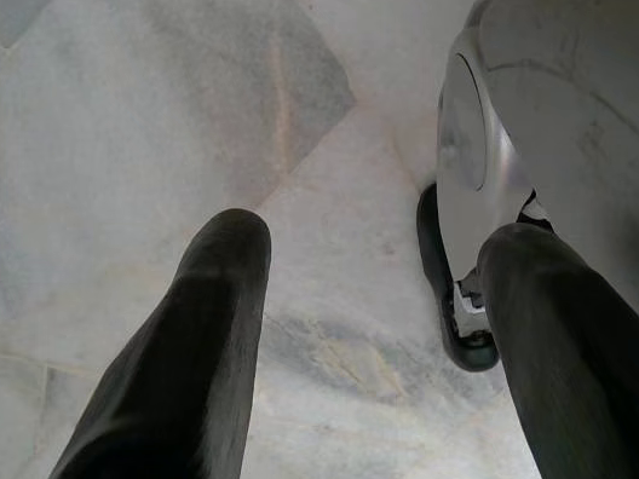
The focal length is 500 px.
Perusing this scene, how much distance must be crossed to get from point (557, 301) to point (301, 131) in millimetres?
485

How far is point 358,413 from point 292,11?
45.2 centimetres

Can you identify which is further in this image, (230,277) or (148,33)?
(148,33)

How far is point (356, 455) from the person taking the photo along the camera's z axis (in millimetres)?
570

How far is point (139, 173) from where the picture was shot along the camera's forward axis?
1.863 ft

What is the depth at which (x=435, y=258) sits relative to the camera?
510 millimetres

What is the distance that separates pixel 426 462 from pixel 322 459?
119mm

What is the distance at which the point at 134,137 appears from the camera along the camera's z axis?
22.18 inches

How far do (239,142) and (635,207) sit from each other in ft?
1.596

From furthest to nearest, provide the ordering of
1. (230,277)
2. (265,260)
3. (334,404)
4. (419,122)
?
(334,404)
(419,122)
(265,260)
(230,277)

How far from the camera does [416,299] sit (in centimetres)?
54.2

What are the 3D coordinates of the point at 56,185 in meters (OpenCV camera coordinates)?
(-0.308, -0.064, 0.584)

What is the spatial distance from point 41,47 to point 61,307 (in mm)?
304

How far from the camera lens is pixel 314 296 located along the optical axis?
1.830 ft

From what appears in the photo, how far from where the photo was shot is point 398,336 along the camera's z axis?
54.9cm

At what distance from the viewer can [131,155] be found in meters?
0.567

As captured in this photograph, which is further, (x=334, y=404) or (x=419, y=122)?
(x=334, y=404)

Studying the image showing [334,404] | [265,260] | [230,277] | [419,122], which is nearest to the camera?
[230,277]

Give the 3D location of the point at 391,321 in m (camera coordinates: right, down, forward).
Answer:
(0.080, 0.091, 0.548)

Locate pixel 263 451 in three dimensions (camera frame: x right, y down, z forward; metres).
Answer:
(-0.066, 0.248, 0.585)

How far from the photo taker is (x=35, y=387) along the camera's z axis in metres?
0.617

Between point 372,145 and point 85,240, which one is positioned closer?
point 372,145

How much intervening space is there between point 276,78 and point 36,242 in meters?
0.346
